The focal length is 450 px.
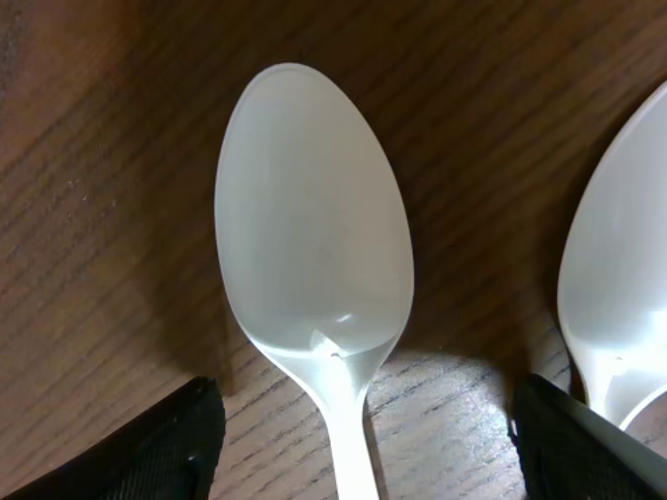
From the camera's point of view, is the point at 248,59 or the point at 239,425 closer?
the point at 248,59

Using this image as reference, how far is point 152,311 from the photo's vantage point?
10.0 cm

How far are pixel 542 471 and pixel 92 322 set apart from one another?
98mm

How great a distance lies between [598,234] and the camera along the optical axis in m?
0.08

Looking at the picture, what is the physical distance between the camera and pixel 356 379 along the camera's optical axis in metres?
0.09

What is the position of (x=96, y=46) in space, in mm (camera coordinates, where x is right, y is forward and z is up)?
(-43, 84, 37)

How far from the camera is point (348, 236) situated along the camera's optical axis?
8.8cm

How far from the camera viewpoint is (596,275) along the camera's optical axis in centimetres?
8.3

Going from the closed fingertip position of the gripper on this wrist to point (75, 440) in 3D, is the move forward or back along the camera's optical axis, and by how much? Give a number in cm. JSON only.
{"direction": "forward", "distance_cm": 2.0}

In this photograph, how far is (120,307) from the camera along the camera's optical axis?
10.1cm

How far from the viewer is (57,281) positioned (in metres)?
0.10

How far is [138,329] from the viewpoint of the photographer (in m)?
0.10

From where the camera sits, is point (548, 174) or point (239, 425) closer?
point (548, 174)

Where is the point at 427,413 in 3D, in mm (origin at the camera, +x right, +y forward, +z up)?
(21, 99, -36)

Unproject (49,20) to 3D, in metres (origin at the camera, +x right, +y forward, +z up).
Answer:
(-0.051, 0.084, 0.042)

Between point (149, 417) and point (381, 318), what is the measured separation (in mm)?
44

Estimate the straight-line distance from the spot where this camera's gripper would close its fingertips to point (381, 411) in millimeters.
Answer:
8

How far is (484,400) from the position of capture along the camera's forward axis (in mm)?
96

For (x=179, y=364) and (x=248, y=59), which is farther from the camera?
(x=179, y=364)

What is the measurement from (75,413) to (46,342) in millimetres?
19

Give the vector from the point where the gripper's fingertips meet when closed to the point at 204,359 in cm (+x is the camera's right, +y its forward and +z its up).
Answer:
(-3.4, 0.7, 1.0)

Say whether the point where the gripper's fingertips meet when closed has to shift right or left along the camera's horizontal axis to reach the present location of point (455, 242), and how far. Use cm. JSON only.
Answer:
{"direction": "right", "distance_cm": 1.8}

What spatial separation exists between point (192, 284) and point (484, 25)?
74mm

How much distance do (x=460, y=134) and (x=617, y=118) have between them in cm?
2.7

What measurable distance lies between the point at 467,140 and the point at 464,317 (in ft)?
0.12
